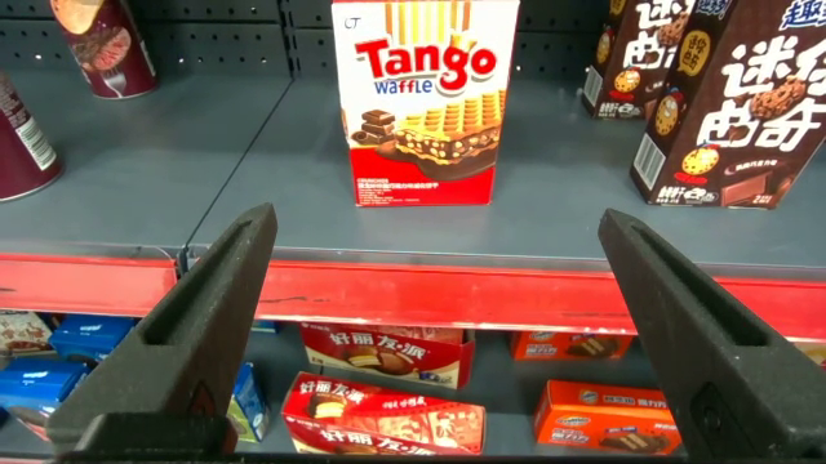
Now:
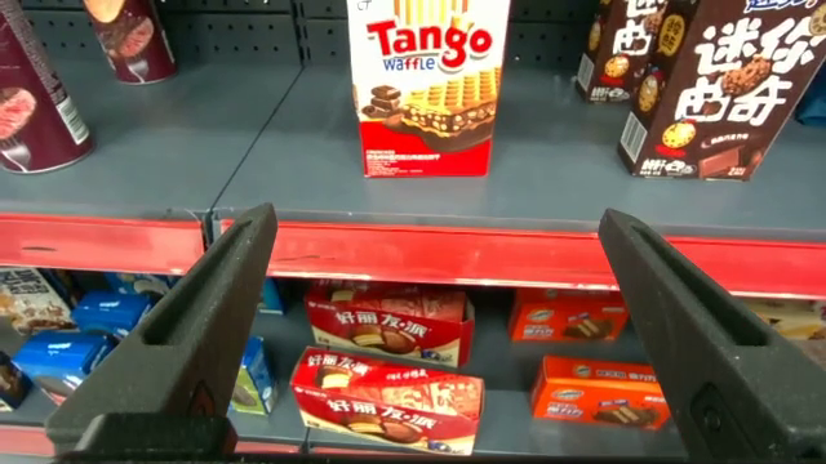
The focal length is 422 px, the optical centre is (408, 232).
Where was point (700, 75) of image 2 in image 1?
[726, 98]
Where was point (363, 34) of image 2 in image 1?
[351, 54]
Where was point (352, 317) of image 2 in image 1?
[347, 338]
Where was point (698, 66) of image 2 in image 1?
[725, 88]
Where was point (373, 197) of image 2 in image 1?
[366, 228]
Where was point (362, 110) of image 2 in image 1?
[351, 136]
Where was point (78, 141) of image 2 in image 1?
[42, 166]
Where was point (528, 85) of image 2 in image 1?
[531, 99]
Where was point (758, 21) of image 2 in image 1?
[794, 39]
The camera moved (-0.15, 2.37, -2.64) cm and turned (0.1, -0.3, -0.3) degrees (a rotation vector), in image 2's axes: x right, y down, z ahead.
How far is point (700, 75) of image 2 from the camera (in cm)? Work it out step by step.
In image 1: (726, 98)
Lens distortion: small
With the camera's turn undone = (726, 98) rotated by (-0.1, 0.3, 0.3) degrees = (730, 100)
Parallax in x = 730 − 700 = 30 px
Pixels from centre = 730 − 408 = 322 px
Depth = (focal length × move right − pixels from centre × move ahead) ÷ parallax = (422 × (-0.15) − 322 × (-2.64)) ÷ 30 = (-63.3 − (-850.08)) ÷ 30 = 786.78 ÷ 30 = 26.2 cm
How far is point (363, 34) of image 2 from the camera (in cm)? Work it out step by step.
In image 1: (351, 54)
Lens distortion: small
With the camera's turn undone = (351, 54) rotated by (-0.1, 0.3, 0.3) degrees = (354, 55)
Parallax in y = 55 − 34 = 21 px
Pixels from centre = 55 − 232 = -177 px
Depth = (focal length × move down − pixels from centre × move ahead) ÷ parallax = (422 × 2.37 − (-177) × (-2.64)) ÷ 21 = (1000.14 − 467.28) ÷ 21 = 532.86 ÷ 21 = 25.4 cm
